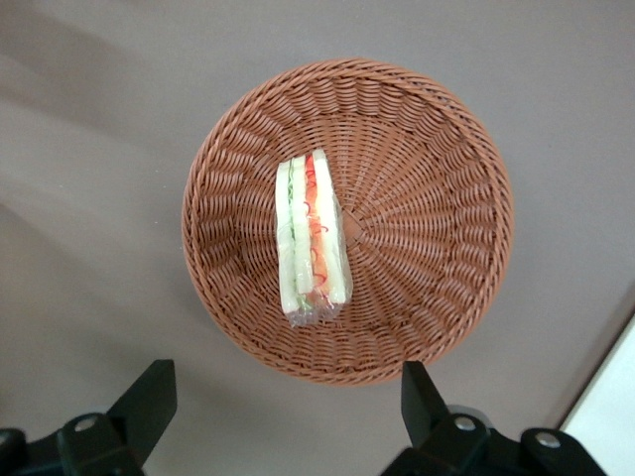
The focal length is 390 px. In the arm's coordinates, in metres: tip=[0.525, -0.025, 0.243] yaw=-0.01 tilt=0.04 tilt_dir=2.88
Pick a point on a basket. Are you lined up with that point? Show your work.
Basket: pixel (422, 183)
Spot straight below the gripper: (308, 289)
Offset right in the image ~ 0.105 m
Offset up in the image ~ 0.074 m
Image right, in the arm's axes = (cos(yaw), sin(yaw)) = (cos(-0.01), sin(-0.01)) = (1.000, -0.010)
Image up, in the arm's axes = (-sin(yaw), cos(yaw)) = (0.010, 1.000)
Move = offset right * image right + offset up * image up = 0.105 * (1.000, -0.010) + 0.074 * (0.010, 1.000) = (0.106, 0.073) m
New position = tip + move = (0.525, -0.025) + (0.106, 0.073) = (0.631, 0.048) m
Length of the move = sqrt(0.106**2 + 0.073**2) = 0.129 m
Lined up (within 0.02 m)? 0.129 >= 0.02, so no
